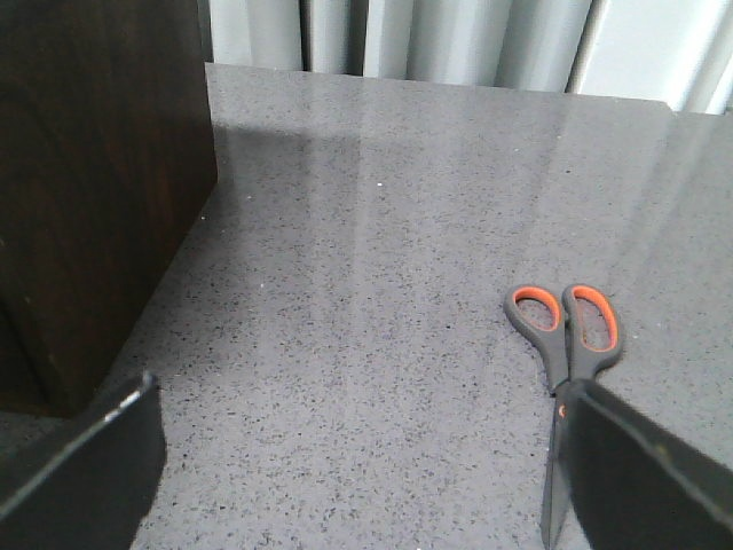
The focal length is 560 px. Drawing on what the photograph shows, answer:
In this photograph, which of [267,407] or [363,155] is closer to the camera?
[267,407]

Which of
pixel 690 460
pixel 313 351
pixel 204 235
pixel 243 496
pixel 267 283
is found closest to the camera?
pixel 690 460

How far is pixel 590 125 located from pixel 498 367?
37.3cm

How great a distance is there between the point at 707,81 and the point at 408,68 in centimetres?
34.5

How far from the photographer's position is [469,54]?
26.25 inches

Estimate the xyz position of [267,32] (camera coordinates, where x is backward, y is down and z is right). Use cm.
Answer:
(-65.0, -26.5, -11.9)

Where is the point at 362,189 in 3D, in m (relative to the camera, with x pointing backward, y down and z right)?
(-0.494, -0.065, -0.008)

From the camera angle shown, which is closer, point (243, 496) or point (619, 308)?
point (243, 496)

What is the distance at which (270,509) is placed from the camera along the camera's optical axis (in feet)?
0.907

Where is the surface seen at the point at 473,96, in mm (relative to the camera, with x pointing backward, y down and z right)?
(-655, -193, 119)

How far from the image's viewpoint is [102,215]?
298 millimetres

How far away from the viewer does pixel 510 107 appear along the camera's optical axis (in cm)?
64.0

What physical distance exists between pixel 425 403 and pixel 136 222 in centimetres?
20.3

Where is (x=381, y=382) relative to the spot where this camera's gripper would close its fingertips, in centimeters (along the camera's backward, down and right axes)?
(-22.1, 4.0, 0.6)

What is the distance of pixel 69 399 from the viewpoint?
0.292 metres

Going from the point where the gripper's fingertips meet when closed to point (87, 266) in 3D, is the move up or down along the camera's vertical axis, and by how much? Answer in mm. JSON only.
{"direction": "up", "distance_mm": 30}

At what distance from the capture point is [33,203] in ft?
0.792

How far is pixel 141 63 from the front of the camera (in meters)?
0.320

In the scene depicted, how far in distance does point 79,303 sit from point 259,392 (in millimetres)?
107

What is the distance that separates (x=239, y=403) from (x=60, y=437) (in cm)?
24.5

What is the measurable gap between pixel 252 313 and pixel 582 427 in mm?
302

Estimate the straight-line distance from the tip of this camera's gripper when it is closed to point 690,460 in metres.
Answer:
0.059

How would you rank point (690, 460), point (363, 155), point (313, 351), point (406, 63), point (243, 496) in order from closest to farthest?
point (690, 460) → point (243, 496) → point (313, 351) → point (363, 155) → point (406, 63)

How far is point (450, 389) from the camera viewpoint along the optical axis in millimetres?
337

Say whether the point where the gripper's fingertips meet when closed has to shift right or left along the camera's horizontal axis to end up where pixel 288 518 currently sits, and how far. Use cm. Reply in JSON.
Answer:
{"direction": "left", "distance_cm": 4.1}

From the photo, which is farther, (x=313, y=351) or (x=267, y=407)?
(x=313, y=351)

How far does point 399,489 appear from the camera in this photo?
288mm
